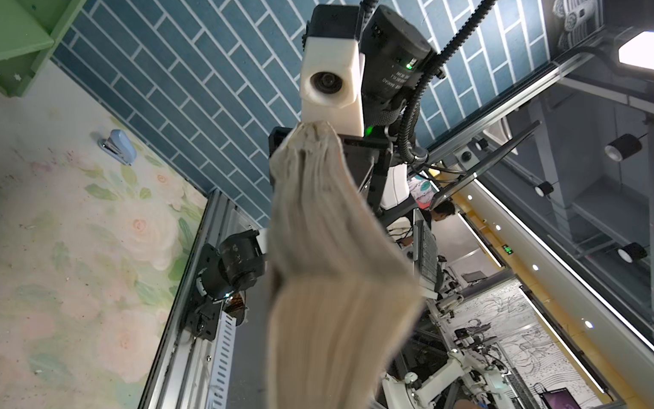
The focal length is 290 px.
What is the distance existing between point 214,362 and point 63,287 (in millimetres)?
255

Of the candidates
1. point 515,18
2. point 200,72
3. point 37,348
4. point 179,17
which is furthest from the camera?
point 515,18

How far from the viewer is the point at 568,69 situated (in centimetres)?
72.8

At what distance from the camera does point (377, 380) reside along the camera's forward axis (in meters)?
0.082

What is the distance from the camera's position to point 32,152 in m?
0.396

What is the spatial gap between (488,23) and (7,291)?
91.3cm

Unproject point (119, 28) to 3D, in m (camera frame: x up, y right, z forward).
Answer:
(0.333, -0.423, 0.567)

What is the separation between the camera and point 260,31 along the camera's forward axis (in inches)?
24.02

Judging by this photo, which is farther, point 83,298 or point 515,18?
point 515,18

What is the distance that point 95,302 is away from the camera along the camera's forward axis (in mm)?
361

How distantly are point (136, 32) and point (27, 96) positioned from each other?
23.5 centimetres

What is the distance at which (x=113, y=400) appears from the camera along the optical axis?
1.042 feet

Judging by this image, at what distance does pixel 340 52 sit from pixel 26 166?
49.3 centimetres

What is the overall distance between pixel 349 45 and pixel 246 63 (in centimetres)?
55.9

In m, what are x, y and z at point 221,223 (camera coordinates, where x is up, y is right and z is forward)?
(-0.048, -0.271, 0.706)

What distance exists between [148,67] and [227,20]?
0.662 feet

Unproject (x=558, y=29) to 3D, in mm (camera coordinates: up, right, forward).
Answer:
(348, 492, 701)

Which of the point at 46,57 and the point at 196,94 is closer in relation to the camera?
the point at 46,57

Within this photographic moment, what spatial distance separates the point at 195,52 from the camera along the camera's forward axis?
61.1cm

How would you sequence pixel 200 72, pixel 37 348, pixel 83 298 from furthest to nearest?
pixel 200 72 → pixel 83 298 → pixel 37 348

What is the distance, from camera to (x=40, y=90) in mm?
466

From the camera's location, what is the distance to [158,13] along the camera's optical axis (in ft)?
1.857

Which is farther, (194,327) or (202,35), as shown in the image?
(202,35)
